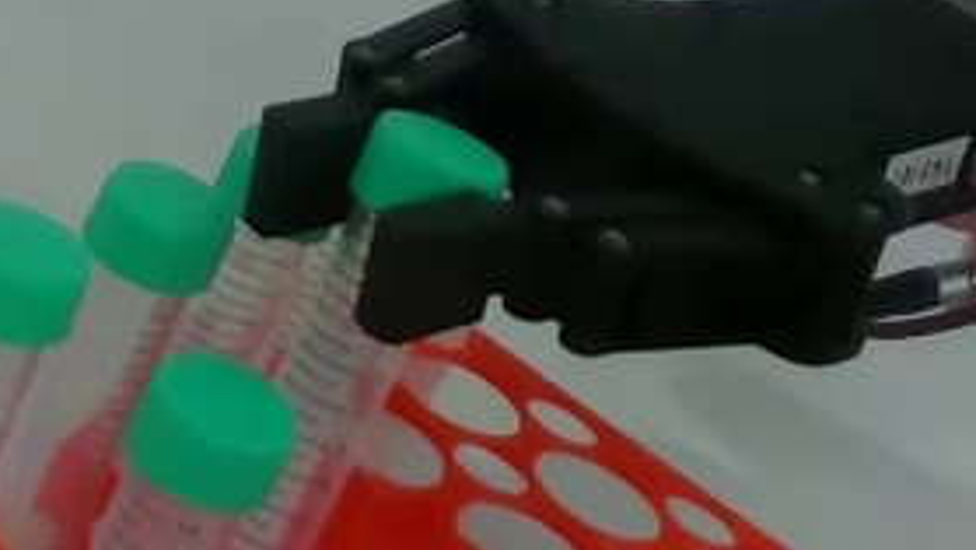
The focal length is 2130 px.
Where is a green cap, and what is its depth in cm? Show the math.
Pixel: (215, 425)
Endpoints: (146, 399), (280, 467)
Apparent size = √((280 - 146)² + (467 - 399)²) = 150 px
Physical size ≈ 2.0 cm
Depth = focal length · physical size / apparent size = 2130 · 2.0 / 150 = 28.4 cm
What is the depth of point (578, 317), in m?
0.301
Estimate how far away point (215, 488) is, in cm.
27.5
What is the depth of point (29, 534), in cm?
33.6
